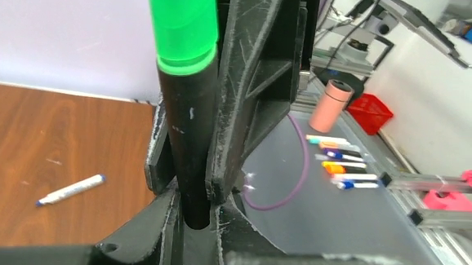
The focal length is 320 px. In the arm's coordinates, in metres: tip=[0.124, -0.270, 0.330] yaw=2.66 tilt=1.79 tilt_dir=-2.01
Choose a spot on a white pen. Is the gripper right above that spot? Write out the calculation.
White pen: pixel (91, 182)
Going straight down, the gripper lands at: (198, 183)
Offset right in the picture ≈ -0.127 m
Offset up in the picture ≈ 0.281 m
Picture right, in the arm's axes = (cos(yaw), sin(yaw)) = (cos(2.66), sin(2.66)) = (-0.886, 0.463)
Picture up, in the arm's axes = (-sin(yaw), cos(yaw)) = (-0.463, -0.886)
Move = offset right * picture right + offset up * picture up = -0.127 * (-0.886, 0.463) + 0.281 * (-0.463, -0.886) = (-0.018, -0.308) m
Target = tip + move = (0.124, -0.270) + (-0.018, -0.308) = (0.106, -0.578) m
Length of the move = sqrt((-0.018)^2 + (-0.308)^2) = 0.309 m
Lined up (within 0.02 m)? 0.309 >= 0.02, so no
